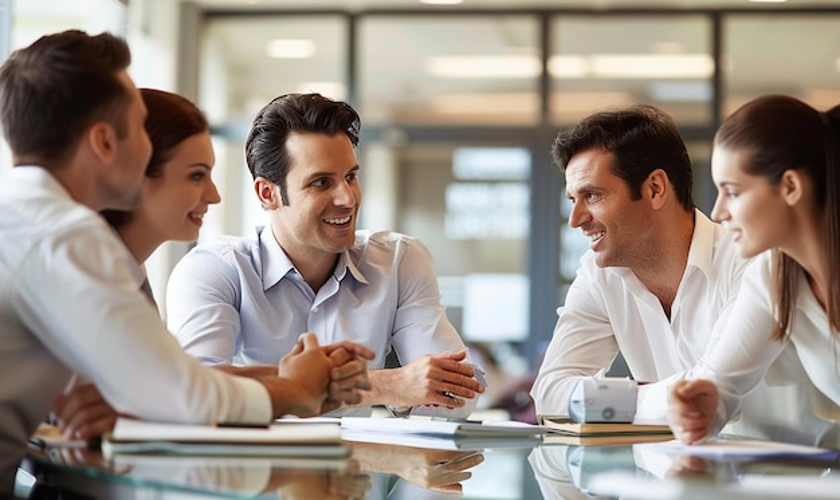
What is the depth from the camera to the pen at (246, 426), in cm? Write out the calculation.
Edges: (215, 425), (269, 427)
Actual span parallel to the image plane ≈ 8.2 cm
Span in the image = √((269 - 215)² + (427 - 425)²) = 54 px
Focal length ≈ 1170 px
Distance from the camera = focal length · actual span / span in the image = 1170 · 8.2 / 54 = 177.7 cm
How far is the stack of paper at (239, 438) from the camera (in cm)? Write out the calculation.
Edges: (106, 437), (342, 441)
Actual span parallel to the image plane ≈ 33.9 cm
Span in the image = √((342 - 106)² + (441 - 437)²) = 236 px
Distance from the camera = focal length · actual span / span in the image = 1170 · 33.9 / 236 = 168.1 cm
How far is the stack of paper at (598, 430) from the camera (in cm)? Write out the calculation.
Edges: (544, 429), (671, 436)
Actual span parallel to the image plane ≈ 24.6 cm
Span in the image = √((671 - 544)² + (436 - 429)²) = 127 px
Distance from the camera = focal length · actual span / span in the image = 1170 · 24.6 / 127 = 226.6 cm
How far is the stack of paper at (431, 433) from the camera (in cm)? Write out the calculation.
Edges: (340, 430), (540, 439)
Actual span parallel to the image plane ≈ 37.2 cm
Span in the image = √((540 - 340)² + (439 - 430)²) = 200 px
Distance from the camera = focal length · actual span / span in the image = 1170 · 37.2 / 200 = 217.6 cm
